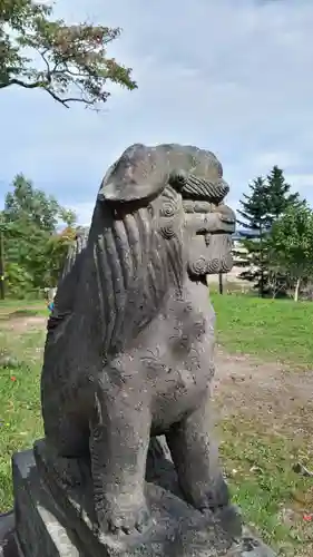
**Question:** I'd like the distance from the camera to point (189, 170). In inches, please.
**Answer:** 65.0 in

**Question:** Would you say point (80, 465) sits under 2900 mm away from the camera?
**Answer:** Yes

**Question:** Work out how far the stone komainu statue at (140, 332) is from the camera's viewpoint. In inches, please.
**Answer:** 65.6 in

